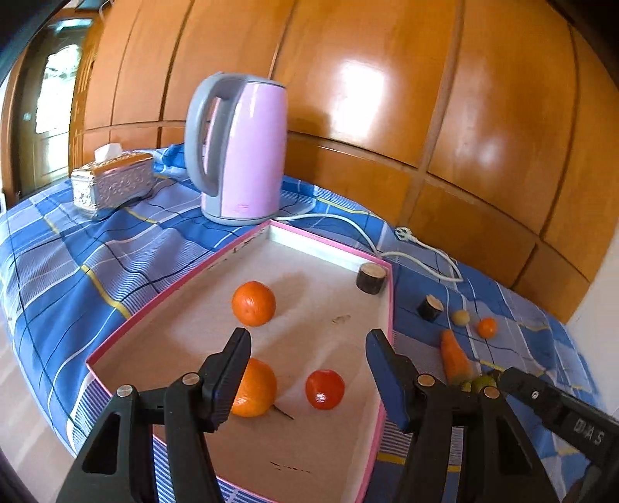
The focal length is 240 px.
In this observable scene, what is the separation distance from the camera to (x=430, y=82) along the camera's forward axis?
33.6 centimetres

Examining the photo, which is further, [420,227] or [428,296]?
[420,227]

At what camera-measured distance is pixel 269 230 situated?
0.344m

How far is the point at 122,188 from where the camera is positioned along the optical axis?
0.336 meters

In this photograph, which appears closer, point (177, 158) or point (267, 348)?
point (267, 348)

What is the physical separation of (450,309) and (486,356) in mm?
98

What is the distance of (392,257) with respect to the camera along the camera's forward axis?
376 millimetres

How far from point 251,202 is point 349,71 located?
1.220 ft

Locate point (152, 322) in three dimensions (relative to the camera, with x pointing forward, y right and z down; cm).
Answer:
(16.1, -12.7, 4.3)

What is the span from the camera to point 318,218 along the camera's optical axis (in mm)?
462

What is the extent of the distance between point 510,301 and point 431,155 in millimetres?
379

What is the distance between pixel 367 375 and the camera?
0.188m

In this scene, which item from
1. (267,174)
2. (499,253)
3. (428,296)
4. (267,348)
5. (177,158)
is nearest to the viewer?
(267,348)

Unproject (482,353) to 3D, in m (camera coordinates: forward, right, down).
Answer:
(0.251, 0.245, 0.118)

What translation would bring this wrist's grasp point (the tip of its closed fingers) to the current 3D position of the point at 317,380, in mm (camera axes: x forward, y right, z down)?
(20, 7, 42)

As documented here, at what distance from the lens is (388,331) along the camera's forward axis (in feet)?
0.663

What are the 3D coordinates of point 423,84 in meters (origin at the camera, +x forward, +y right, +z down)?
(0.344, 0.245, -0.393)

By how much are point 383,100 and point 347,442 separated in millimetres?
561

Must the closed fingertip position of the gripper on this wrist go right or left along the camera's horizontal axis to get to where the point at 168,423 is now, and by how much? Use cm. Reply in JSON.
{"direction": "left", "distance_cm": 4.0}

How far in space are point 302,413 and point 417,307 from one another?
227mm

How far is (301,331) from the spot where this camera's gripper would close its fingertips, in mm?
90

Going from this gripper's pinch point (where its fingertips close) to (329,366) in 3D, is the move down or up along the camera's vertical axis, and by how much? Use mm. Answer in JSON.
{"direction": "down", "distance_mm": 47}

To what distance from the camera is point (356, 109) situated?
42.0 centimetres

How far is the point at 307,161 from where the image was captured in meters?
0.507

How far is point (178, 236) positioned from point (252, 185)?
13.6cm

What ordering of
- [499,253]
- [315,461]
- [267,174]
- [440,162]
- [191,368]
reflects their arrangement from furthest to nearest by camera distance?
[499,253]
[440,162]
[267,174]
[191,368]
[315,461]
